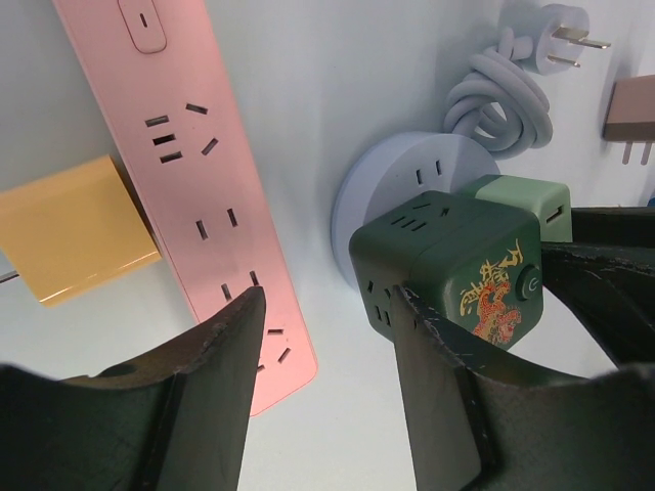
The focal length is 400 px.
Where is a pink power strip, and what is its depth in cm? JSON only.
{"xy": [148, 55], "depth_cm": 13.0}
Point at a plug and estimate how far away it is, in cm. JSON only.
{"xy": [558, 30], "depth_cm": 22.2}
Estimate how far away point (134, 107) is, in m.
0.132
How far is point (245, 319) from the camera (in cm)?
11.7
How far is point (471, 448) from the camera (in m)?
0.066
